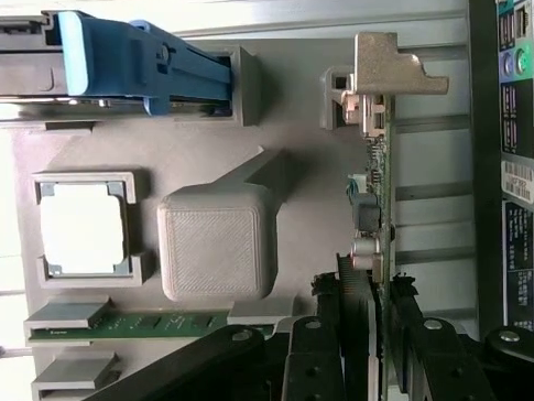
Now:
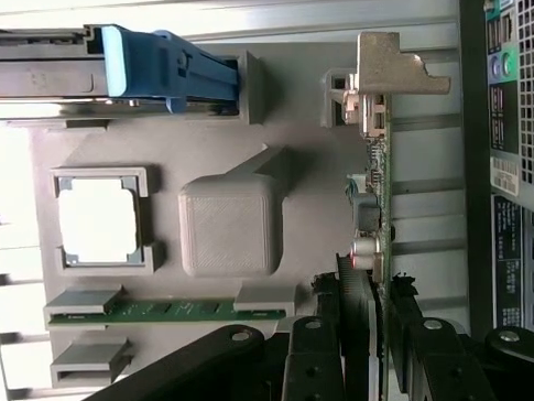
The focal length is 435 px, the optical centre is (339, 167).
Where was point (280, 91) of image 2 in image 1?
[277, 91]
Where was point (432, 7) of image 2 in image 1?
[439, 0]
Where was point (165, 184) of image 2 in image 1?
[155, 189]
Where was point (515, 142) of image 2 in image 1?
[530, 145]
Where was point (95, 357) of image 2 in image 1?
[79, 374]
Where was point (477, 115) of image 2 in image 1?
[487, 116]
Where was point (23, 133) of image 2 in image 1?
[4, 136]
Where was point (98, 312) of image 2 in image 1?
[82, 326]
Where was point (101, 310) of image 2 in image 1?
[86, 324]
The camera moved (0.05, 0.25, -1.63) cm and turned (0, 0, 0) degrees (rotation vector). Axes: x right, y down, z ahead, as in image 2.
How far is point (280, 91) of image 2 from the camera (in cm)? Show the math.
Match in image 1: (277, 91)
Lens distortion: small
Without the rotation = (277, 91) rotated by (0, 0, 0) degrees = (277, 91)
Parallax in x = 277 - 280 = -3 px, too small to triangulate
Estimated depth ≈ 26.0 cm
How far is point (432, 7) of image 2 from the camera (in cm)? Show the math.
Match in image 1: (439, 0)
Lens distortion: small
Without the rotation = (439, 0) rotated by (0, 0, 0) degrees = (439, 0)
Parallax in x = 439 - 432 = 7 px, too small to triangulate
Estimated depth ≈ 25.8 cm
